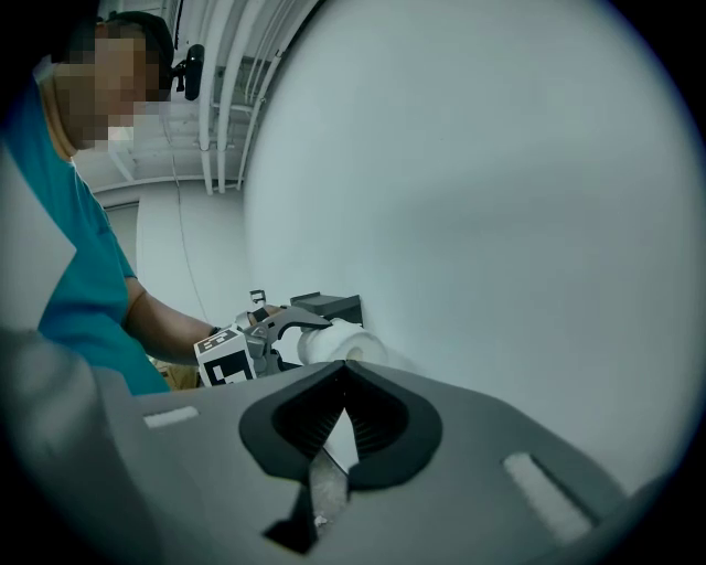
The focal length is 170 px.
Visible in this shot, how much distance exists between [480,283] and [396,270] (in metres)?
0.12

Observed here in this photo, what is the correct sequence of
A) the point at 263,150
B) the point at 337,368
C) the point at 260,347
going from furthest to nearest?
the point at 263,150 → the point at 260,347 → the point at 337,368

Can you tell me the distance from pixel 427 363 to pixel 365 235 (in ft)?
0.79

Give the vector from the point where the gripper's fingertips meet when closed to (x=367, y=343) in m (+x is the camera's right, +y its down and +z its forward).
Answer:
(0.030, 0.047, 0.141)

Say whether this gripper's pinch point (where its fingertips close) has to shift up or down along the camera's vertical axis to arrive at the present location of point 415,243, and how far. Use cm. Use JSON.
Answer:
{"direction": "up", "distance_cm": 10.4}

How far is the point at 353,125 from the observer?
0.911ft

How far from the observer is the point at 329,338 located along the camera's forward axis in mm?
241

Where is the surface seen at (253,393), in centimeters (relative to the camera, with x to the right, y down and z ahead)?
(-4.3, 4.9, 5.7)

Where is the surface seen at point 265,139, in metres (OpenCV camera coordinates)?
(-0.605, -0.961, 0.875)

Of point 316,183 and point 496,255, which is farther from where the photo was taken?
point 316,183

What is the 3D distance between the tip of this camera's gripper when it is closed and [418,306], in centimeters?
16.6

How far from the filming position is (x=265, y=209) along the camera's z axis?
2.969 ft

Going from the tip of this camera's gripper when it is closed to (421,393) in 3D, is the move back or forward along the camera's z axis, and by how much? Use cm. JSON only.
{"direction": "back", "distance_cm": 4.7}

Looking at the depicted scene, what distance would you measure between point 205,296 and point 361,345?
2449mm

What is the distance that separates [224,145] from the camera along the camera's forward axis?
3.568 ft

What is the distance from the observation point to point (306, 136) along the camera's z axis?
0.43 metres

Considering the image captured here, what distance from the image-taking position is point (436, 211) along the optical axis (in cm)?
19.6

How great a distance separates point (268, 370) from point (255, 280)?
1626 millimetres

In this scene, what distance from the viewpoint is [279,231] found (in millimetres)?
705

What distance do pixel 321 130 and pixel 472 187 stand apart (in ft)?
1.41

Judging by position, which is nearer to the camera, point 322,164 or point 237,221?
point 322,164

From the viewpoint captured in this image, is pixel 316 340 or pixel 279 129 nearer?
pixel 316 340

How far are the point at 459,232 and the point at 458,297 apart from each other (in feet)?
0.26

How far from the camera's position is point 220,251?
1.89 m

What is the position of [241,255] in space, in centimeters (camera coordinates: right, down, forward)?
(-154.1, -32.2, 204.0)

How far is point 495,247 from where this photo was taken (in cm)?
14.8

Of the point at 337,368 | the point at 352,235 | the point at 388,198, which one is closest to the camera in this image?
the point at 337,368
